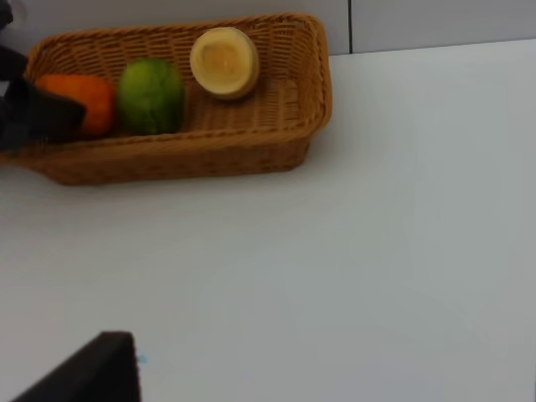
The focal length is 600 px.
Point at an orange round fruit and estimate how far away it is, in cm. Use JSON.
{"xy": [82, 99], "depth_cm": 52.1}
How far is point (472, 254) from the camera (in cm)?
46.8
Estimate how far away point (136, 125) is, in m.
0.54
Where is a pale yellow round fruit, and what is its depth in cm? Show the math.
Location: (225, 62)
Endpoints: (219, 28), (230, 100)
Size in the image = sqrt((230 - 219)**2 + (100 - 28)**2) = 73 px
True size ~ 6.7 cm
Depth = focal length * true size / size in the image = 600 * 6.7 / 73 = 55.1 cm
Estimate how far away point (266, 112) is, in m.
0.60
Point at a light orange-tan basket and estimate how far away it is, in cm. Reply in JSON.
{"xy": [299, 111], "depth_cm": 58.9}
